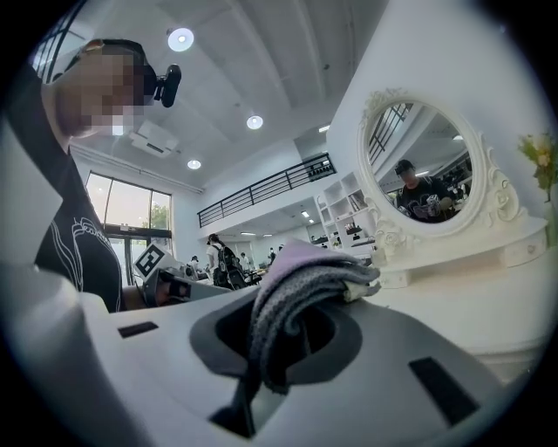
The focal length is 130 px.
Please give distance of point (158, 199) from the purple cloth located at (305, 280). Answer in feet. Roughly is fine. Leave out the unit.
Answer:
20
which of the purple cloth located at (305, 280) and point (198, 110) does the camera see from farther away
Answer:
point (198, 110)
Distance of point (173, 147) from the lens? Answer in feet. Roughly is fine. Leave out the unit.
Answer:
12
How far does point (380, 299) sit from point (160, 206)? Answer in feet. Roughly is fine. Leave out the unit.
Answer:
20
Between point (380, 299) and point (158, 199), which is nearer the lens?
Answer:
point (380, 299)
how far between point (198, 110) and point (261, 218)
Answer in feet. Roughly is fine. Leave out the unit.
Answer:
13
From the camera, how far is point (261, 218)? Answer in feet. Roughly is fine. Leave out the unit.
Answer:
15
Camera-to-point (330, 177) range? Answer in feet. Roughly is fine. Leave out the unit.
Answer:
12
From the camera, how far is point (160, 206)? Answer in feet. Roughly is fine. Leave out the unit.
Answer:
14
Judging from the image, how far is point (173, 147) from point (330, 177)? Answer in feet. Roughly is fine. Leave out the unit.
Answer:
18
